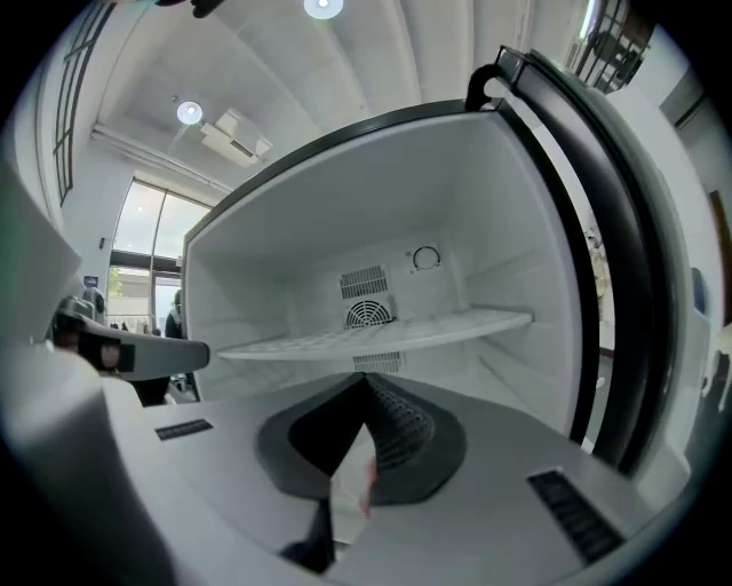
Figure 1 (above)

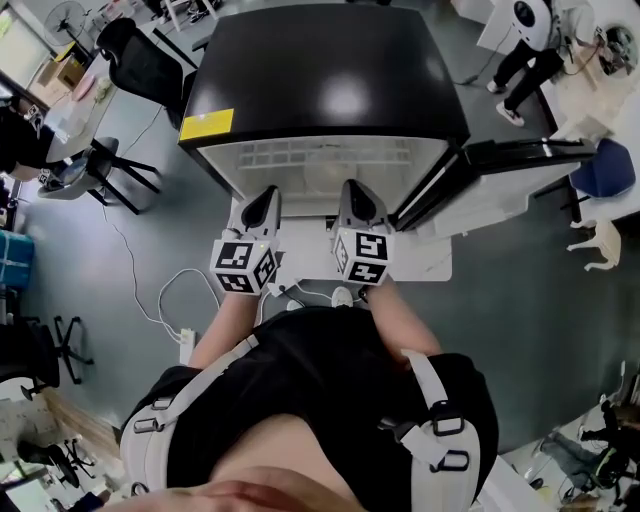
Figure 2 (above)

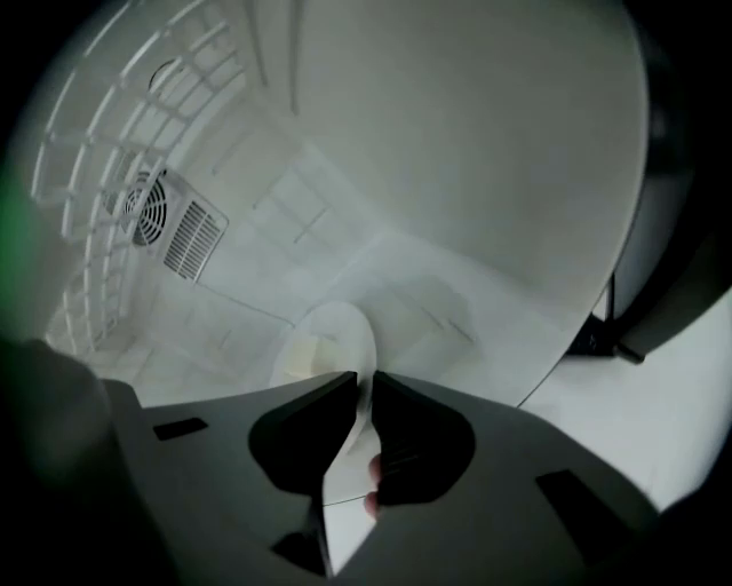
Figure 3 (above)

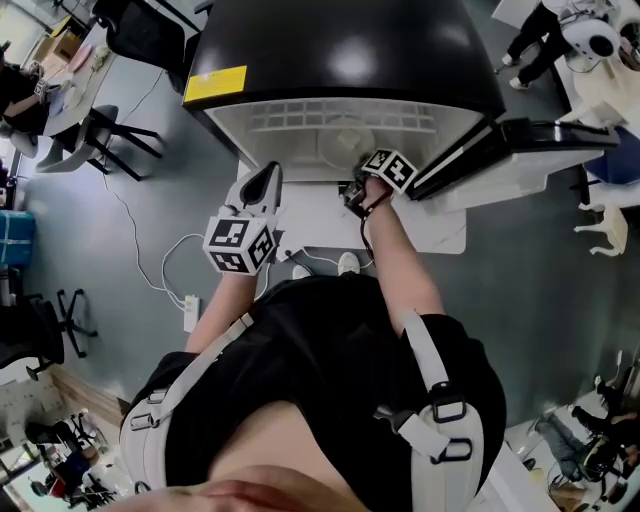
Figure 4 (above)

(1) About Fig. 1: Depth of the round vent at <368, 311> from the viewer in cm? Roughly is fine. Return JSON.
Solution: {"value_cm": 31}
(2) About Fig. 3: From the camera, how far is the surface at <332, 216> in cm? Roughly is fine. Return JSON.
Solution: {"value_cm": 19}
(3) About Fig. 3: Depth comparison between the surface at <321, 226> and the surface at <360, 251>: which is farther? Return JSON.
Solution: {"value": "surface at <360, 251>"}
